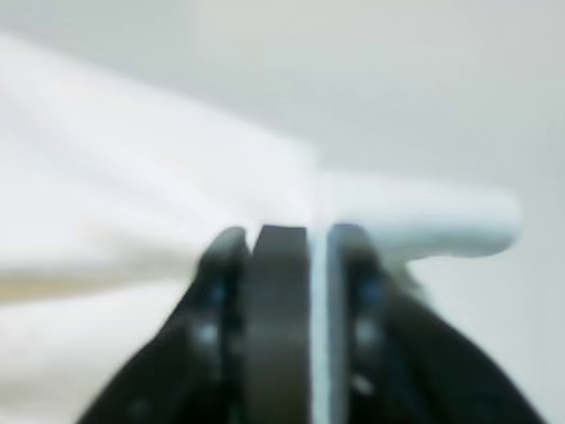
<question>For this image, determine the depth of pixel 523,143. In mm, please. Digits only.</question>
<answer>244</answer>
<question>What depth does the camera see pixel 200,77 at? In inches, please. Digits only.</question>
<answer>10.2</answer>
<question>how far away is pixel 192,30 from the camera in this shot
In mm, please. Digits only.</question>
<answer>265</answer>
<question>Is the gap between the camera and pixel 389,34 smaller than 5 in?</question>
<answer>no</answer>
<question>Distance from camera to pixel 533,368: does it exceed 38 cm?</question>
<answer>no</answer>
